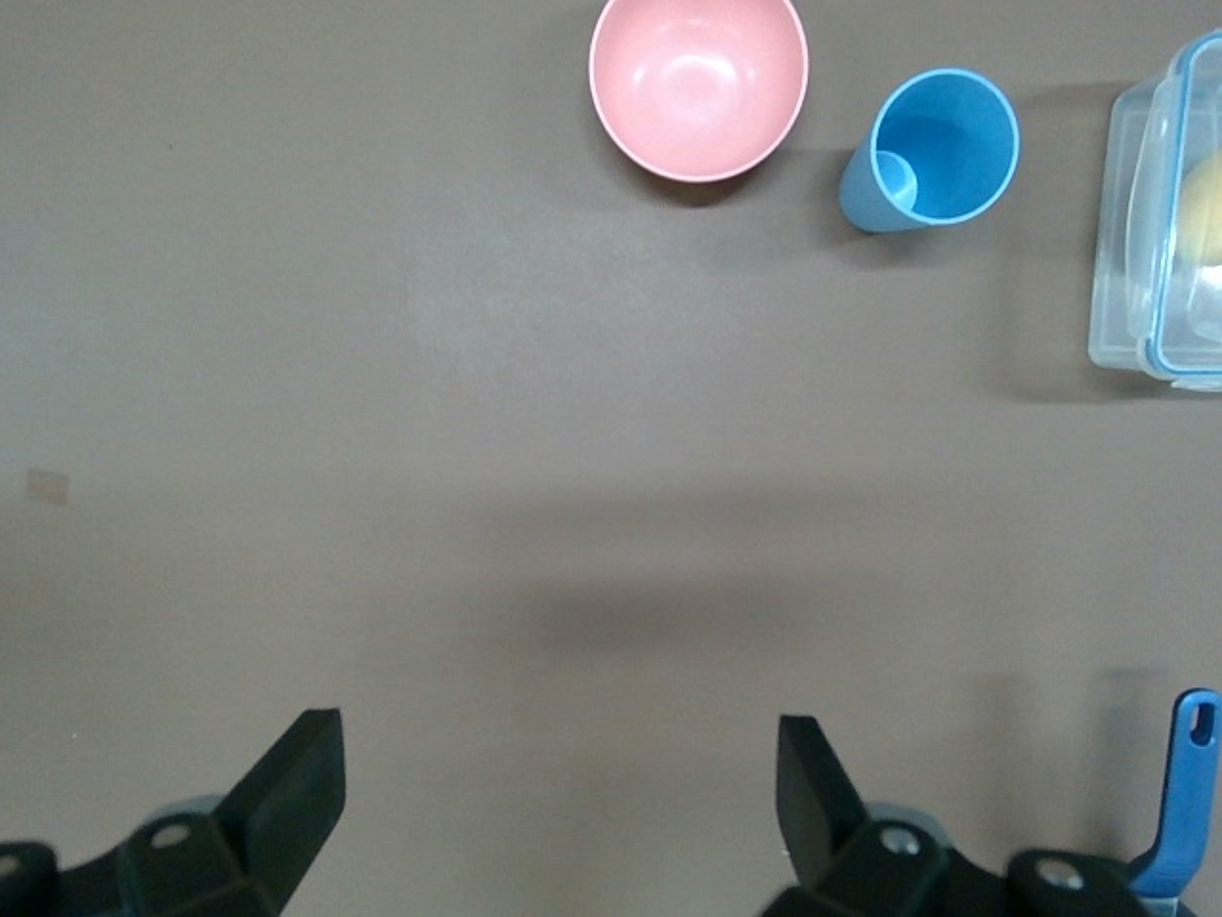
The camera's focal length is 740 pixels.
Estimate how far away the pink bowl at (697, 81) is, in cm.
46.8
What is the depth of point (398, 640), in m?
0.555
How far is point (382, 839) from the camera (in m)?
0.575
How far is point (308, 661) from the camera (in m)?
0.556
